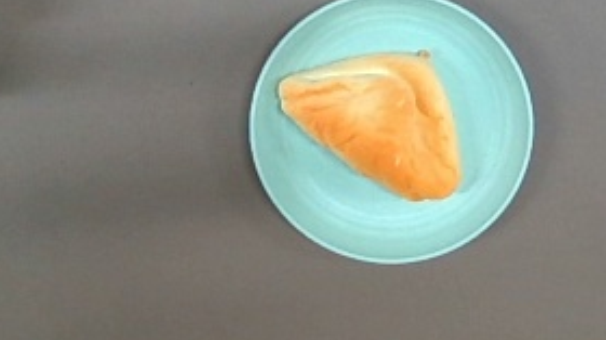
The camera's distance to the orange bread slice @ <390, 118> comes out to 56.6 cm.
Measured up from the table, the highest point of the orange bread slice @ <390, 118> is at 4.4 cm.
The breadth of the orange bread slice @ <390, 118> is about 9.8 cm.
